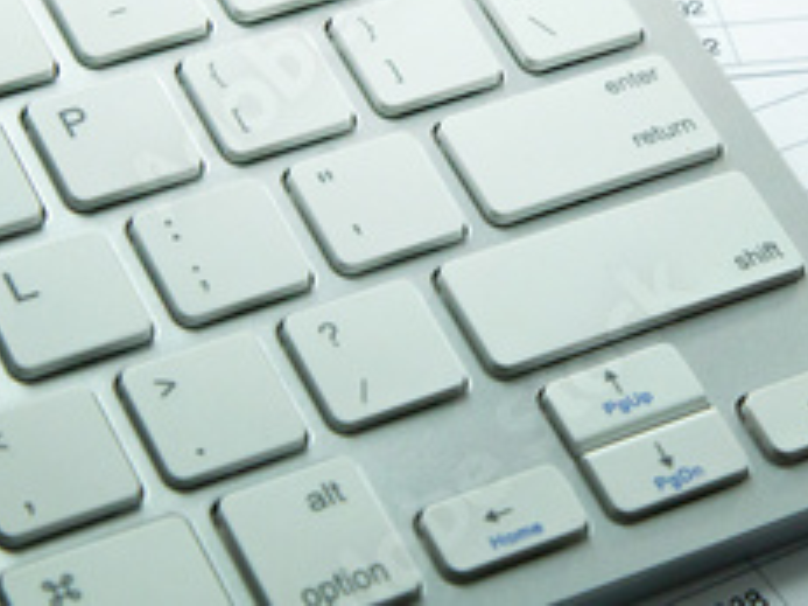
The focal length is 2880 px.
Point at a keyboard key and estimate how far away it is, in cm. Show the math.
Location: (617, 271)
Endpoints: (459, 317), (781, 229)
Span in pixels = √((781 - 459)² + (317 - 229)²) = 334 px
True span ≈ 3.4 cm
Depth = focal length · true span / span in pixels = 2880 · 3.4 / 334 = 29.3 cm
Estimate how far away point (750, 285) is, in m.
0.29
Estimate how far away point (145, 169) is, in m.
0.29
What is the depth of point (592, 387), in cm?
28.3
